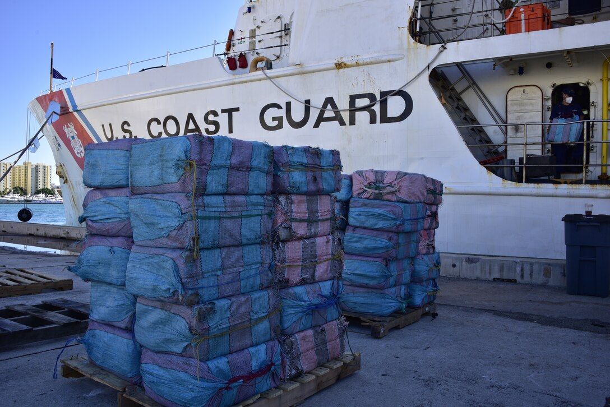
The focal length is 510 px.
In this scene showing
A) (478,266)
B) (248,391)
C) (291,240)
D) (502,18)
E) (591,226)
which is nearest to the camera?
(248,391)

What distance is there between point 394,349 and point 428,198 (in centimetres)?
194

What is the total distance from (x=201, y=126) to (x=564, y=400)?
30.8ft

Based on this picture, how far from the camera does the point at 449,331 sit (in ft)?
17.0

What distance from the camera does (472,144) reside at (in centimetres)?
926

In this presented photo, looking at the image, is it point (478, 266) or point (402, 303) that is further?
point (478, 266)

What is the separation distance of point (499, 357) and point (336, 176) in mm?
2086

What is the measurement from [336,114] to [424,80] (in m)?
1.74

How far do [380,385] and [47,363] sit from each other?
8.35ft

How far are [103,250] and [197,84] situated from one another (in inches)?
336

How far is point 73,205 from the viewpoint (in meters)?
15.5

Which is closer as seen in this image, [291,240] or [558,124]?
[291,240]

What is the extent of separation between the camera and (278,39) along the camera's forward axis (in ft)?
36.4

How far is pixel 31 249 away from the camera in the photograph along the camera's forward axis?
13.9 m

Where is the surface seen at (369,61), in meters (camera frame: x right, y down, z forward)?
(1.16, -2.58, 9.26)

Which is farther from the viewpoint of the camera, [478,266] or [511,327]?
[478,266]

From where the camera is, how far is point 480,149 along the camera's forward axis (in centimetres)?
948

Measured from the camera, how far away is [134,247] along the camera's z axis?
309 centimetres

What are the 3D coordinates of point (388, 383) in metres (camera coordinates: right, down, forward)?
(0.60, 1.29, 3.65)

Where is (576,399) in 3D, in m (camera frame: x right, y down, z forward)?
(1.79, 1.30, 3.38)

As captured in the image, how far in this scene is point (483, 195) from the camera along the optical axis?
27.5 feet

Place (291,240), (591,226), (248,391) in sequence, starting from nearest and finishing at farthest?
(248,391), (291,240), (591,226)

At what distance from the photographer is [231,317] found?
9.64 feet
